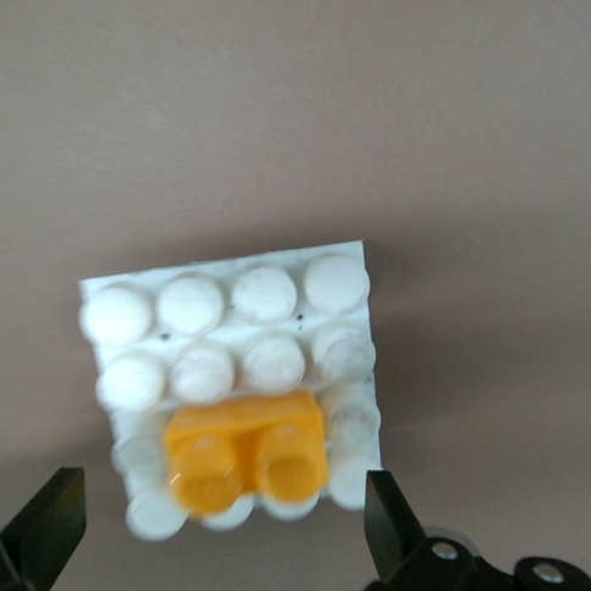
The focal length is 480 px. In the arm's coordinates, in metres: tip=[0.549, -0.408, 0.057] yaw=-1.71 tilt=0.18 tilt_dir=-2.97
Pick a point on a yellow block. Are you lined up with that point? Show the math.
Yellow block: at (248, 450)
Going straight down, the gripper lands at: (227, 463)
Gap right in the picture ≈ 0.008 m
Gap up in the picture ≈ -0.002 m
Picture right, in the arm's axes = (cos(yaw), sin(yaw)) = (cos(-1.71), sin(-1.71)) = (-0.139, -0.990)
Picture up, in the arm's axes = (-sin(yaw), cos(yaw)) = (0.990, -0.139)
Move = gap right * picture right + gap up * picture up = 0.008 * (-0.139, -0.990) + (-0.002) * (0.990, -0.139) = (-0.003, -0.008) m
New position = tip + move = (0.549, -0.408) + (-0.003, -0.008) = (0.546, -0.416) m
Distance to move = sqrt((-0.003)^2 + (-0.008)^2) = 0.009 m
Lined up (within 0.02 m)? 0.009 < 0.02, so yes
